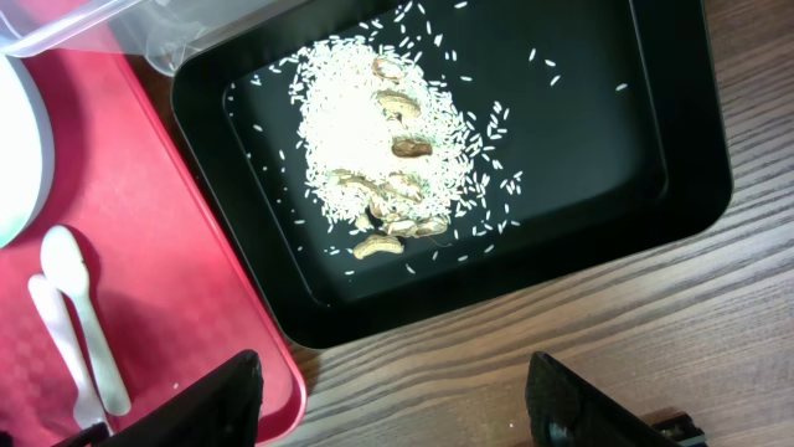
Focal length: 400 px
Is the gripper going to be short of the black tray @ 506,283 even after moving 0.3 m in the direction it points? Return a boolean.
False
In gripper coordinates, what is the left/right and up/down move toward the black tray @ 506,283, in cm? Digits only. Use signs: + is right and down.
[+6.8, +6.5]
